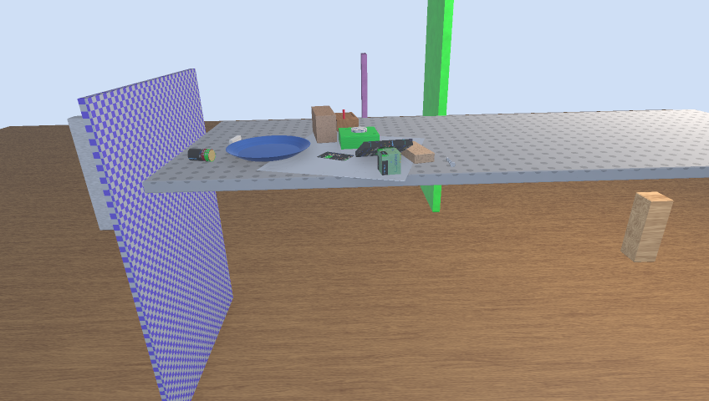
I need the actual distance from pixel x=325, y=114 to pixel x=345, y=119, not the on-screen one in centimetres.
about 16 cm
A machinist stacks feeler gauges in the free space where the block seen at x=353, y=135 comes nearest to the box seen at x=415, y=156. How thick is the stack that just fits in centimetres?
about 6 cm
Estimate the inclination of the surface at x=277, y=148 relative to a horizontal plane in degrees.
about 0°
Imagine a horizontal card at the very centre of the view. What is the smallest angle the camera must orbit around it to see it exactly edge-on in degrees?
about 23°
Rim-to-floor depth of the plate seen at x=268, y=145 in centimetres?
about 2 cm
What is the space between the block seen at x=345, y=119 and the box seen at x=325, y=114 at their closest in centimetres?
about 2 cm
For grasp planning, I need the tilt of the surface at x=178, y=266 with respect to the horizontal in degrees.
about 90°
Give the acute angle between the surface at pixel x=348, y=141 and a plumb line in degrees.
about 0°
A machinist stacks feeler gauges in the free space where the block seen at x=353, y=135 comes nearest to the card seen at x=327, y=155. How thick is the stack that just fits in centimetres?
about 4 cm
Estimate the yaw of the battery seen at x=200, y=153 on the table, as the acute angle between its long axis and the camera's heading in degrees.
about 76°
